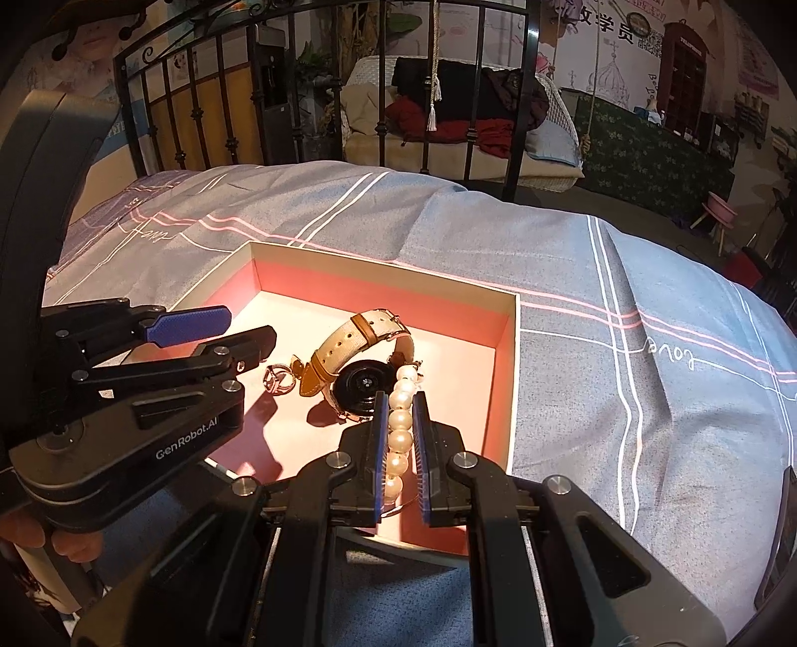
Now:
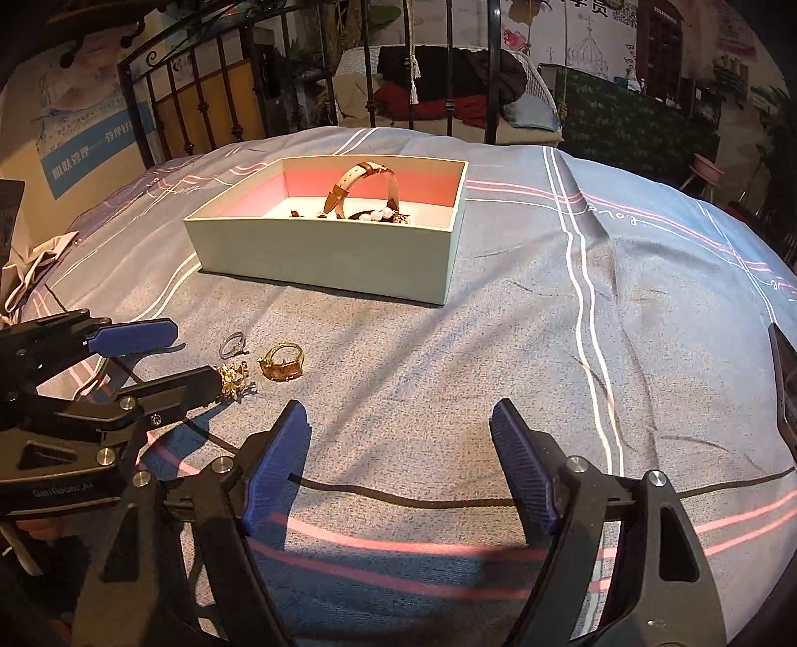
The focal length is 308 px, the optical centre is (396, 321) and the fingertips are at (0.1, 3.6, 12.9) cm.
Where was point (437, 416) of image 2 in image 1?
out of view
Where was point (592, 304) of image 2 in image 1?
[632, 527]
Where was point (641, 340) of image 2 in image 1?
[667, 561]
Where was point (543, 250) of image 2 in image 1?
[599, 457]
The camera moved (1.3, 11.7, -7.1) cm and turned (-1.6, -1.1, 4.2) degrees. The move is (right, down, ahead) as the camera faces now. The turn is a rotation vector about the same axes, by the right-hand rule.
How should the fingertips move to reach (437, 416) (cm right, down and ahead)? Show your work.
Match in image 1: out of view, so can't triangulate
Depth by eye ≈ 12.4 cm
Right of the camera ≈ 1.7 cm
Down from the camera ≈ 4.0 cm
Offset = (right, down, depth) - fingertips = (1.7, 4.0, 12.4) - (0.1, 3.6, 12.9) = (1.6, 0.4, -0.5) cm
Is that point where the fingertips would close? yes
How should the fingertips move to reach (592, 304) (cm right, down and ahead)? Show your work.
Match in image 1: (632, 527)
Lens distortion: too large to triangulate
Depth by eye ≈ 17.3 cm
Right of the camera ≈ 12.8 cm
Down from the camera ≈ -1.1 cm
Offset = (right, down, depth) - fingertips = (12.8, -1.1, 17.3) - (0.1, 3.6, 12.9) = (12.7, -4.7, 4.4) cm
Is that point where the fingertips would close? no
